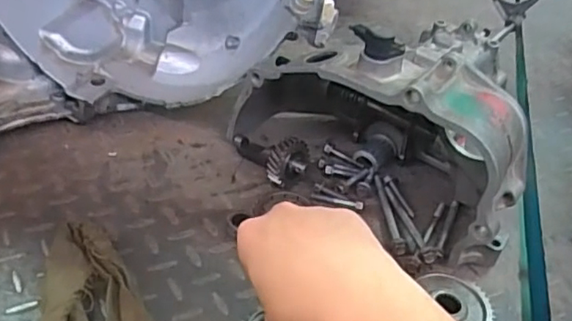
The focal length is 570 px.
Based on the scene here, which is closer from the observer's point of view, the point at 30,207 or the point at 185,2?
the point at 30,207

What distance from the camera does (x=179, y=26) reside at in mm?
631

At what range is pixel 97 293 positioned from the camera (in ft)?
1.47

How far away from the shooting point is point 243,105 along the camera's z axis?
1.910ft

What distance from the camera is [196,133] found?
0.64 metres

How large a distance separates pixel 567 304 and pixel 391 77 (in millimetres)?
247

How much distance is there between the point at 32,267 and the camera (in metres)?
0.47

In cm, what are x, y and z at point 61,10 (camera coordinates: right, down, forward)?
(-24.9, -16.6, 63.8)

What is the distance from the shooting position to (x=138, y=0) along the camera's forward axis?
638 mm

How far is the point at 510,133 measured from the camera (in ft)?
1.54

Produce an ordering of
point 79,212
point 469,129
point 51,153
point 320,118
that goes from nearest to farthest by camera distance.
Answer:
1. point 469,129
2. point 79,212
3. point 51,153
4. point 320,118

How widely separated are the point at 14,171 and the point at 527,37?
2.519ft

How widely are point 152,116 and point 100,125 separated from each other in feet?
0.19

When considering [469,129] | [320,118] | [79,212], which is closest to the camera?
[469,129]

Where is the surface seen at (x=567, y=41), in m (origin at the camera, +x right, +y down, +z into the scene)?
(0.451, -0.191, 0.923)

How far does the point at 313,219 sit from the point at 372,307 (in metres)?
0.07

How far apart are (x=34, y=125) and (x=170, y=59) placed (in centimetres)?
16.1

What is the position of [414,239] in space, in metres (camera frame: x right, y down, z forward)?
(0.118, 0.072, 0.525)

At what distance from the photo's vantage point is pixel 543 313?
49.8 centimetres

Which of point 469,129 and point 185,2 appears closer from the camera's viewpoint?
point 469,129

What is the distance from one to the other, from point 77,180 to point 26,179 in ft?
0.16

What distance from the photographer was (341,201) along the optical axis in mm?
567

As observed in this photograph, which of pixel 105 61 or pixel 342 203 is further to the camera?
pixel 105 61
